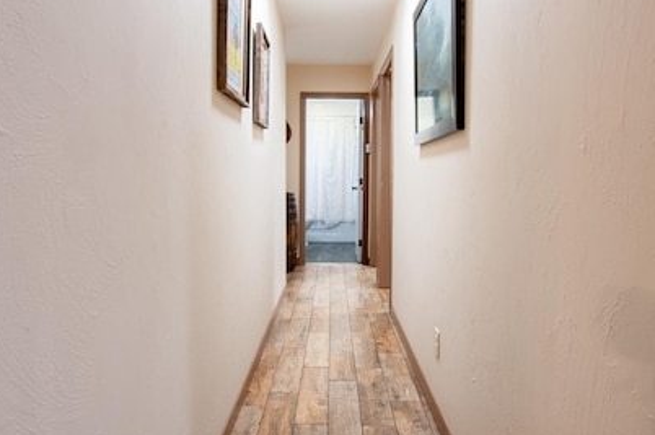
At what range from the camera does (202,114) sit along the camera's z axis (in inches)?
56.7

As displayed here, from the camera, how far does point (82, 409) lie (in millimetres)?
786

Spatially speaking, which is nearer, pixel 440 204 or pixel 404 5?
pixel 440 204

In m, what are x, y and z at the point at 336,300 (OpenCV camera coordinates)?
(0.08, 0.70, 3.92)

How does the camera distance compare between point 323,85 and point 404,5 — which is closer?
point 404,5

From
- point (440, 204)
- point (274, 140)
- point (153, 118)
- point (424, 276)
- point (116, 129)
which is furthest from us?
point (274, 140)

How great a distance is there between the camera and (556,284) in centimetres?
97

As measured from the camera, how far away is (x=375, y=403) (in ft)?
7.14

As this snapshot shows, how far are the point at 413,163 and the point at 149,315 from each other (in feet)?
6.14

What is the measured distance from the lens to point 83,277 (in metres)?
0.78

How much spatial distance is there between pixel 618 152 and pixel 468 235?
0.85m

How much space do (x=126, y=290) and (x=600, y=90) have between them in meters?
0.98

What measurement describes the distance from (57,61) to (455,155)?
54.4 inches

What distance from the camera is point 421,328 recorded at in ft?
7.81

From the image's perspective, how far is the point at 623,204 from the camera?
738mm

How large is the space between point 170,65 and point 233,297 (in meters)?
1.10

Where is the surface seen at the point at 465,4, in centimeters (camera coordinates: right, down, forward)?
(48, -75, 153)

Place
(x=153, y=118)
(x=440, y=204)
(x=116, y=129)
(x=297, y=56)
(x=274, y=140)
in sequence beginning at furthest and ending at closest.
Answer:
(x=297, y=56), (x=274, y=140), (x=440, y=204), (x=153, y=118), (x=116, y=129)

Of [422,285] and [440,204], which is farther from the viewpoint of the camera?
[422,285]

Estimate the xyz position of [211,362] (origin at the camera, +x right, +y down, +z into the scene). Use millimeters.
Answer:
(-403, 497, 1605)

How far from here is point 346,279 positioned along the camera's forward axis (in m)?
4.68

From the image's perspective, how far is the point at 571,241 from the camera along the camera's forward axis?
35.8 inches

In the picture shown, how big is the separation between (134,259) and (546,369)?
0.93m
